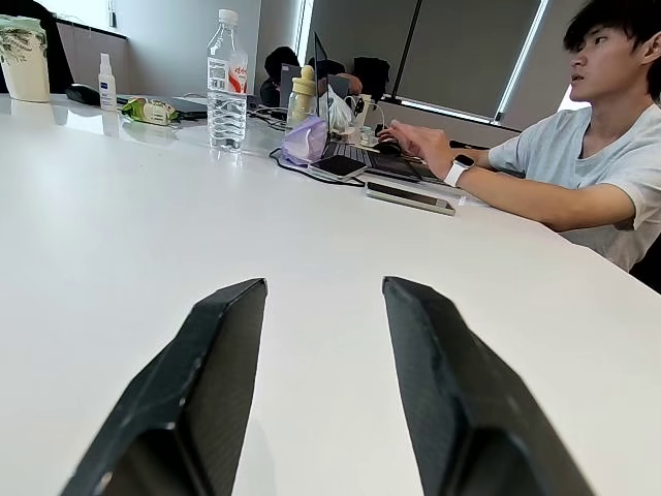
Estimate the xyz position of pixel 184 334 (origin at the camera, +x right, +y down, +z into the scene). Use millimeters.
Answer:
(-30, 14, 66)

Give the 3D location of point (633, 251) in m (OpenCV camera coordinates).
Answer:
(0.712, -0.034, 0.727)

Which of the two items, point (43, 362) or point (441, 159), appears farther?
point (441, 159)

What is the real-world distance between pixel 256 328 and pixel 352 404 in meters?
0.093

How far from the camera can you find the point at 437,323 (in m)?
0.067

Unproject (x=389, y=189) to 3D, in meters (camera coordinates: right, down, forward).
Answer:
(0.109, -0.138, 0.565)

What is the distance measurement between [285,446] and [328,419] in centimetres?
2.5

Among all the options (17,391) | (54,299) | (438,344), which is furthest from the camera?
(54,299)

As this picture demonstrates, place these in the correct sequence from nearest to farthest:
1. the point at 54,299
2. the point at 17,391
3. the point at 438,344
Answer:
1. the point at 438,344
2. the point at 17,391
3. the point at 54,299

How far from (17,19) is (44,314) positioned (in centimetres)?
75.1

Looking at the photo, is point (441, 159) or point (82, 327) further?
point (441, 159)

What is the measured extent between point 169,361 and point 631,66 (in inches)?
38.64

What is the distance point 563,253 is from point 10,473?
61.2cm

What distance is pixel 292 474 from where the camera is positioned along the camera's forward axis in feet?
0.412

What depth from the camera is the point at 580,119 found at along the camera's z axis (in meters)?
0.778

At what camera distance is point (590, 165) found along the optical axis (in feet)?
2.391

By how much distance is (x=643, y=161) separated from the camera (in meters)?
0.588

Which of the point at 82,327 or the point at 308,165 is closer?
the point at 82,327

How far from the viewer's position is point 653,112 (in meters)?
0.645

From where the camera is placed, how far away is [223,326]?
0.068m

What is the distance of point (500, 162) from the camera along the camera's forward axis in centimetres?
97.5

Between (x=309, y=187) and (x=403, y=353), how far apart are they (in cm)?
45.6

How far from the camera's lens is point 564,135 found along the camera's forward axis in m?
0.802
